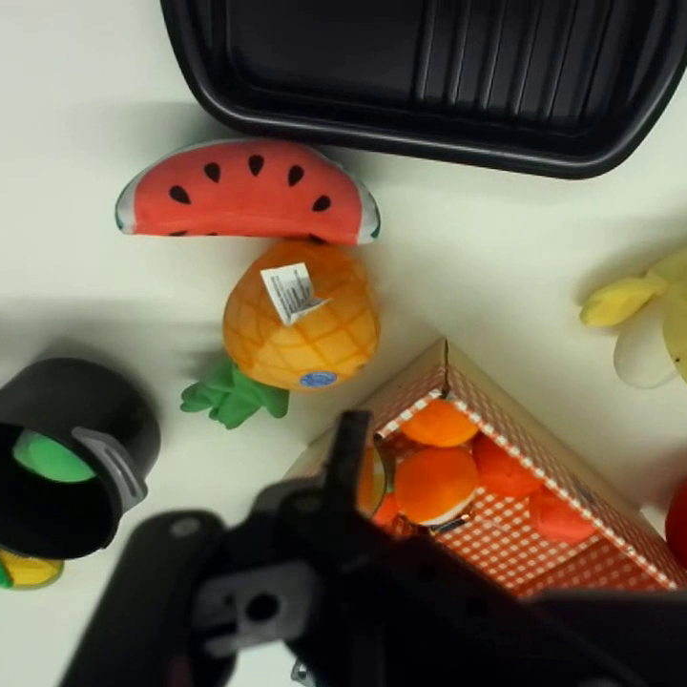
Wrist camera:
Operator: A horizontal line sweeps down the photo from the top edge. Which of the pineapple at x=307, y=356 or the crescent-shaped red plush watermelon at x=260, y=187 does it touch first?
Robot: the crescent-shaped red plush watermelon
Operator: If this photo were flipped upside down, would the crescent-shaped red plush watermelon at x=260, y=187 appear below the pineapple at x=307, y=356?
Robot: yes
